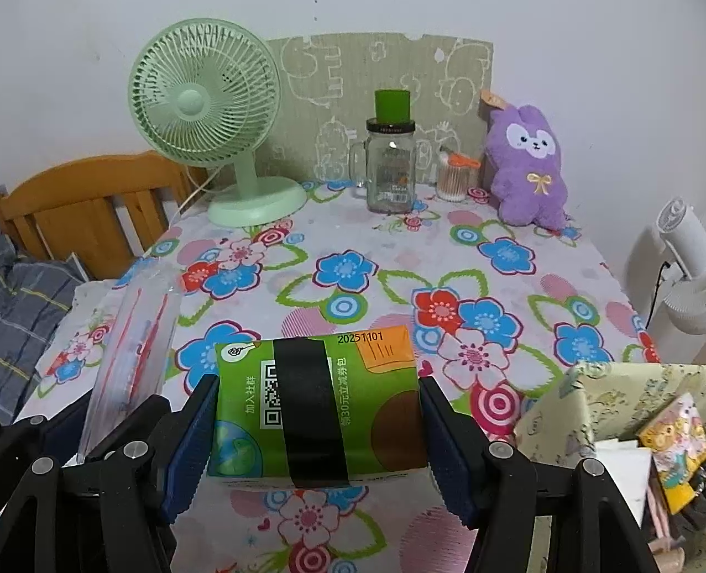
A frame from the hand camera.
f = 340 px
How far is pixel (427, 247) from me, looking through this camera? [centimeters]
about 43.5 cm

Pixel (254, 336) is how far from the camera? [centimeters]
about 32.0 cm

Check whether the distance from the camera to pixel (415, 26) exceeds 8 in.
yep

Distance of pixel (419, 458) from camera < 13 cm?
yep

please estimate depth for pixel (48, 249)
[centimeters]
about 77.6 cm

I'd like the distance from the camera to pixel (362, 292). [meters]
about 0.368 m

